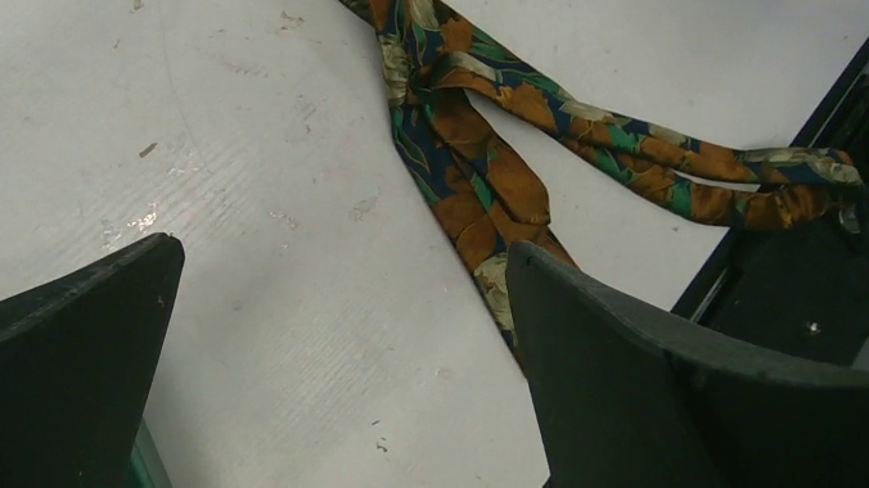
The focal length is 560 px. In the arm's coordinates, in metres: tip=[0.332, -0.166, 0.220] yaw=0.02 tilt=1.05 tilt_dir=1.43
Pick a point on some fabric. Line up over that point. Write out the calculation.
Fabric: pixel (485, 193)
Going straight down, the gripper lands at: (264, 259)
Error right in the image ≈ 0.150 m
Error up in the image ≈ 0.046 m
Image right, in the arm's axes = (cos(yaw), sin(yaw)) = (cos(0.02), sin(0.02)) = (1.000, 0.020)
Image up, in the arm's axes = (-sin(yaw), cos(yaw)) = (-0.020, 1.000)
Move = error right · image right + error up · image up = 0.150 · (1.000, 0.020) + 0.046 · (-0.020, 1.000) = (0.149, 0.049) m
Target = tip + move = (0.332, -0.166) + (0.149, 0.049) = (0.481, -0.117) m
Distance to move = √(0.149² + 0.049²) = 0.157 m
Lined up before the move (within 0.02 m)? 0.157 ≥ 0.02, so no
